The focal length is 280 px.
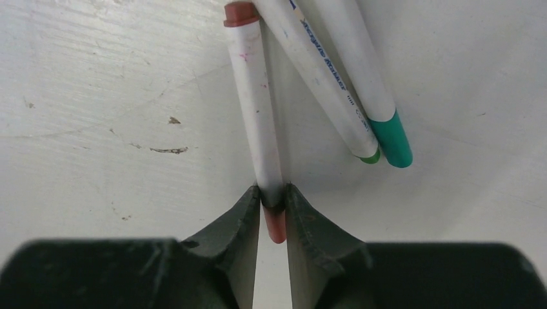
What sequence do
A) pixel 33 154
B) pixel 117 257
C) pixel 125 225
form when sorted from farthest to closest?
pixel 125 225, pixel 33 154, pixel 117 257

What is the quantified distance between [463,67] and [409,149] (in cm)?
4.1

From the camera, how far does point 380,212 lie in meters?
0.164

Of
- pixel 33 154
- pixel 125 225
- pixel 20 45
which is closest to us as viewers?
pixel 20 45

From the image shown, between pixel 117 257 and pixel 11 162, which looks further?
pixel 11 162

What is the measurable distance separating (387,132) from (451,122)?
36 mm

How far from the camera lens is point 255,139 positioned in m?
0.123

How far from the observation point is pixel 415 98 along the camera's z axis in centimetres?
12.5

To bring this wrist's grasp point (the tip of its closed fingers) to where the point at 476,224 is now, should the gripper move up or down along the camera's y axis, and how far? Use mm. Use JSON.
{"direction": "down", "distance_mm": 25}

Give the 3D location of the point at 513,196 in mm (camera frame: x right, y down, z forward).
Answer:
(139, 23, 160)

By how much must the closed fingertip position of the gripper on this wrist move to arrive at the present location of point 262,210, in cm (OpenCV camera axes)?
(-0.5, 1.3, 1.0)

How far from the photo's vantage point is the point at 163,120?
12.6cm

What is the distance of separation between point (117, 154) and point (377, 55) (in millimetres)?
128

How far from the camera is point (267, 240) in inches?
6.84

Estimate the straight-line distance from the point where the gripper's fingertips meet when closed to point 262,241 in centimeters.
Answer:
4.4

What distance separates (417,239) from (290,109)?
0.409 ft

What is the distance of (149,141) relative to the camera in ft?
0.434

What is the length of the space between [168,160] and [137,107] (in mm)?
30

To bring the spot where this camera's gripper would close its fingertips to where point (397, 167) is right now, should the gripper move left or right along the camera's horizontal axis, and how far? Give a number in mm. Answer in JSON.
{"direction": "right", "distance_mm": 63}

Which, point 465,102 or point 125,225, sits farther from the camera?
point 125,225

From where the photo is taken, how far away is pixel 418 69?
4.64 inches

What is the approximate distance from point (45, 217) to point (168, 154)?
88 millimetres

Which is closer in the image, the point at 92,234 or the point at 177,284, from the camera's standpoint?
the point at 177,284

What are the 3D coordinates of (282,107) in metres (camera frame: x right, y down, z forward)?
(0.004, -0.022, 0.125)

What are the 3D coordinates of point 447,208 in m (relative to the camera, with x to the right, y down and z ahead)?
(0.103, 0.030, 0.164)

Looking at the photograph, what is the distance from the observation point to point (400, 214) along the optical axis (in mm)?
166

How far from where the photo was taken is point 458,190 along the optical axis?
156 mm
